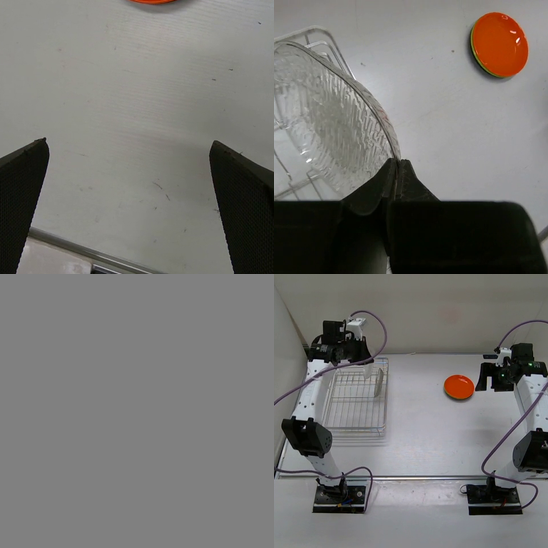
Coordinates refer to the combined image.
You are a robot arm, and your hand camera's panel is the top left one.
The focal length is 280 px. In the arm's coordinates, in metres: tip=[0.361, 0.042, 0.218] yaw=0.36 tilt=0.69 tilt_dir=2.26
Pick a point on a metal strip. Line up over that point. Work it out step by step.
Metal strip: at (97, 260)
Going straight down, the gripper lands at: (178, 89)
Offset right in the picture ≈ -0.119 m
Offset up in the picture ≈ -0.285 m
Picture right, in the arm's axes = (cos(yaw), sin(yaw)) = (cos(0.36), sin(0.36)) = (0.936, 0.352)
Picture up, in the arm's axes = (-sin(yaw), cos(yaw)) = (-0.352, 0.936)
Move = offset right × picture right + offset up × picture up = -0.119 × (0.936, 0.352) + (-0.285) × (-0.352, 0.936) = (-0.011, -0.309) m
New position = tip + move = (0.361, 0.042) + (-0.011, -0.309) = (0.350, -0.267) m
Length of the move = √((-0.011)² + (-0.309)²) = 0.309 m
Lined up before moving (within 0.02 m)? 0.309 ≥ 0.02, so no
